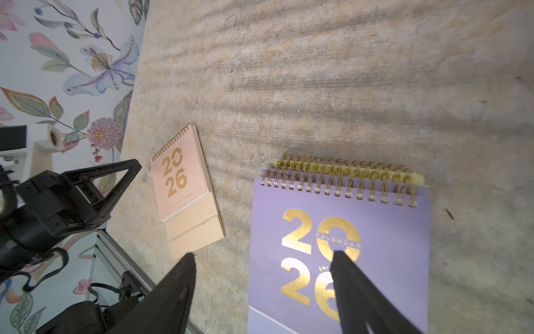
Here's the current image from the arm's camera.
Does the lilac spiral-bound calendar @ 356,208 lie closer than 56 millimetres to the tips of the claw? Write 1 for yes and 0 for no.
0

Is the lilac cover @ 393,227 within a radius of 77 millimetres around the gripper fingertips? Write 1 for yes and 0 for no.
0

